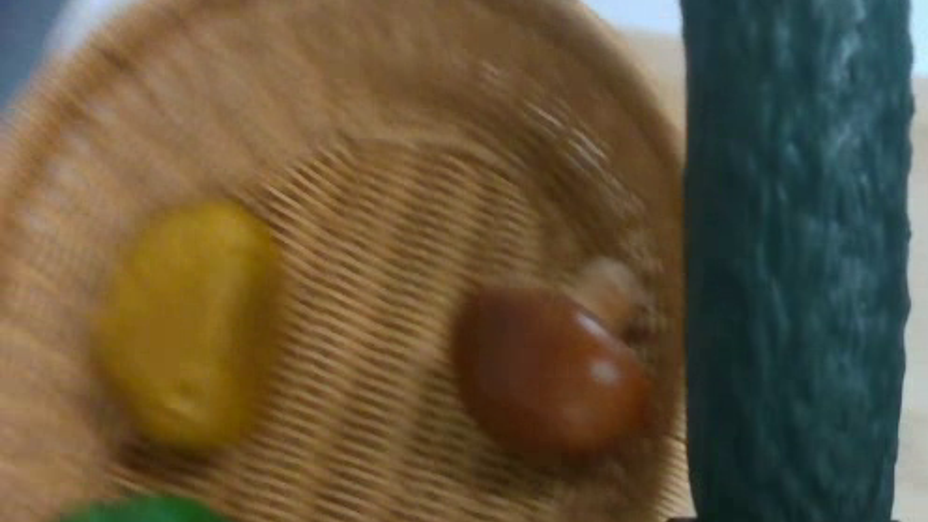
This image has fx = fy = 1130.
Along the camera's viewing axis, the brown mushroom is 371 mm out.
The width of the brown mushroom is 64 mm.
Measured from the camera, the yellow vegetable is 395 mm away.
